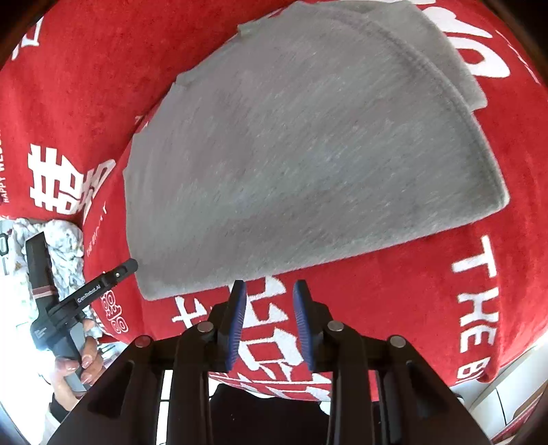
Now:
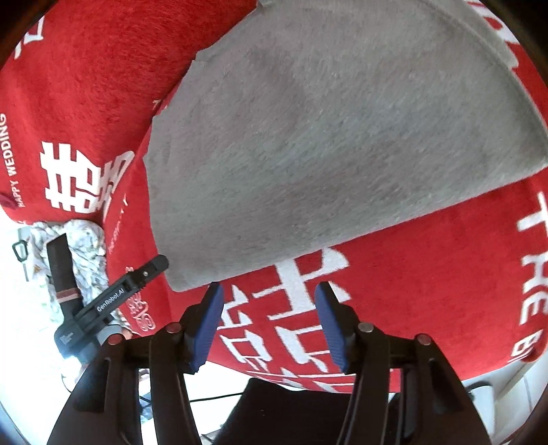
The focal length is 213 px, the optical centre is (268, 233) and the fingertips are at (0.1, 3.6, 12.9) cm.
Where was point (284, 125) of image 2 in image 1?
[237, 170]
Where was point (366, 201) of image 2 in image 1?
[297, 242]
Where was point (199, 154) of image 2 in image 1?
[169, 182]
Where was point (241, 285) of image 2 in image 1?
[201, 299]
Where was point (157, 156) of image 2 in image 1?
[134, 175]
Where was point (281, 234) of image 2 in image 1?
[230, 262]
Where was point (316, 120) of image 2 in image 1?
[262, 169]
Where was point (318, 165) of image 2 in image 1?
[262, 207]
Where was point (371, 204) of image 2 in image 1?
[301, 245]
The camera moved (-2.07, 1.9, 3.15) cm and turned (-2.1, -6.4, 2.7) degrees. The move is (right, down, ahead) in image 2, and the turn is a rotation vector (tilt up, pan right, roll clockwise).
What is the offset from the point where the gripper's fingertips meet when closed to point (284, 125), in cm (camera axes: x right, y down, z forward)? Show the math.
In image 1: (237, 170)
Lens distortion: too large to triangulate
Depth by eye ≈ 13.7 cm
Right of the camera ≈ 1.2 cm
Down from the camera ≈ -7.7 cm
From the fingertips = (right, down, depth) − fingertips = (1.2, -7.7, 13.7) − (0.1, 3.6, 12.9) = (1.1, -11.3, 0.8) cm
Would the fingertips close on that exact spot? no
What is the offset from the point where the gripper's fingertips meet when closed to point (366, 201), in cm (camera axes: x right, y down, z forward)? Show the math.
In image 1: (297, 242)
Lens distortion: too large to triangulate
Depth by eye ≈ 11.6 cm
Right of the camera ≈ 5.9 cm
Down from the camera ≈ -1.9 cm
From the fingertips = (right, down, depth) − fingertips = (5.9, -1.9, 11.6) − (0.1, 3.6, 12.9) = (5.8, -5.5, -1.3) cm
Would the fingertips close on that exact spot? no
